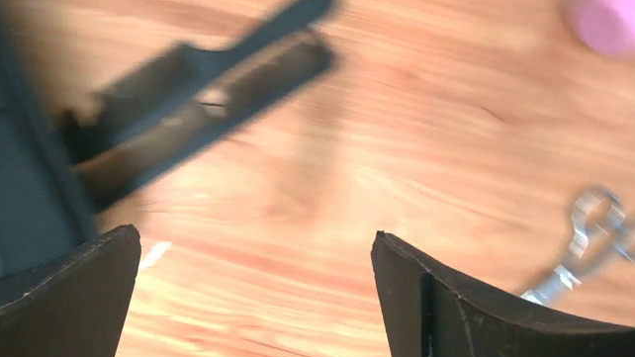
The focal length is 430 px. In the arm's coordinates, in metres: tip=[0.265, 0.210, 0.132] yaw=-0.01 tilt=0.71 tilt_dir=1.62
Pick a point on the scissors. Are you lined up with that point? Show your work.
Scissors: pixel (616, 230)
Going straight down, the gripper lands at: (274, 183)
Error right in the image ≈ 0.209 m
Error up in the image ≈ -0.029 m
Image right, in the arm's axes = (cos(yaw), sin(yaw)) = (cos(-0.01), sin(-0.01)) = (1.000, -0.010)
Image up, in the arm's axes = (-sin(yaw), cos(yaw)) = (0.010, 1.000)
Move = error right · image right + error up · image up = 0.209 · (1.000, -0.010) + (-0.029) · (0.010, 1.000) = (0.209, -0.031) m
Goal = tip + move = (0.265, 0.210) + (0.209, -0.031) = (0.474, 0.179) m
Length of the move = √(0.209² + (-0.031)²) = 0.211 m
Lined up (within 0.02 m)? 0.211 ≥ 0.02, so no
